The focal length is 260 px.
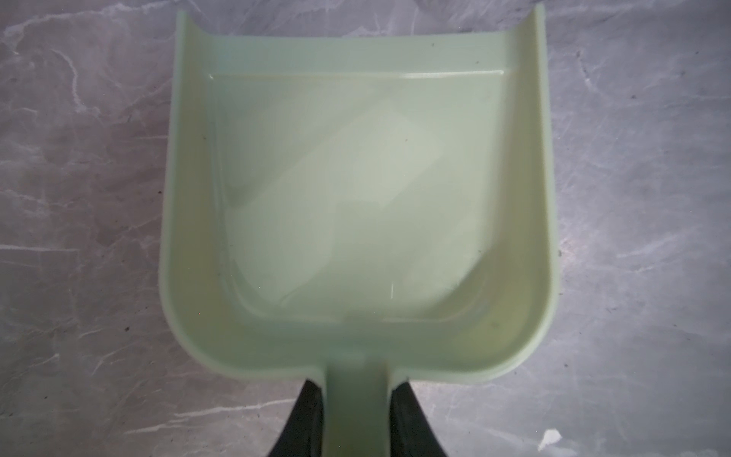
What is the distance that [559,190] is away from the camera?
0.124 m

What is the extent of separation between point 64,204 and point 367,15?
0.705ft

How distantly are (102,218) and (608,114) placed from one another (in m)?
0.283

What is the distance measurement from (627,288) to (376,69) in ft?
0.491

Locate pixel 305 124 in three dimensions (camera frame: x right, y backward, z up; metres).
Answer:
(-0.020, -0.098, 0.036)

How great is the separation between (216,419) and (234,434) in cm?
1.4

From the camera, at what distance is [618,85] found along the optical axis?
11.8 centimetres

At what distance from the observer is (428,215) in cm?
9.7

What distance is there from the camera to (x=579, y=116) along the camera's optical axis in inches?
4.77

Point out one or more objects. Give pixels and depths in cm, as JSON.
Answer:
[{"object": "empty dustpan", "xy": [356, 178], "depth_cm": 9.8}]

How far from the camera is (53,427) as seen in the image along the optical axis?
0.175 m

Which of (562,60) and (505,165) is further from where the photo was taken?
(562,60)

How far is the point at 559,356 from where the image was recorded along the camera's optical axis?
128 mm

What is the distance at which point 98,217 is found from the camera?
0.161 meters

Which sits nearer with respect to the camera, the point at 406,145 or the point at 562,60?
the point at 406,145

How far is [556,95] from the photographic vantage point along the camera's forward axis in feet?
0.401

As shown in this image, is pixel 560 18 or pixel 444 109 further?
pixel 560 18

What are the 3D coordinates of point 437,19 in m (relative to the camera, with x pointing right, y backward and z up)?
(0.040, -0.127, 0.095)
